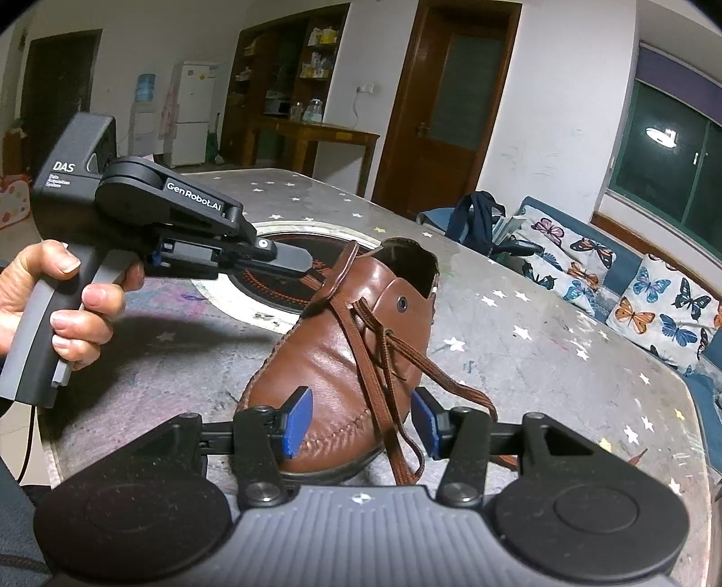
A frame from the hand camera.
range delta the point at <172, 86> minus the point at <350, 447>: 2.946 metres
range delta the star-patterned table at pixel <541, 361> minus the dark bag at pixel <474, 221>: -0.949 metres
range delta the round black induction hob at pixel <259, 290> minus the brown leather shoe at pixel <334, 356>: 0.150 metres
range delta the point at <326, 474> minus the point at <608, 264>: -1.242 metres
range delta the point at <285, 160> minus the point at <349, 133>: 1.188 metres
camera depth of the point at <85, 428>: 0.161 metres
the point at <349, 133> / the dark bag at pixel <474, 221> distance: 1.478 metres
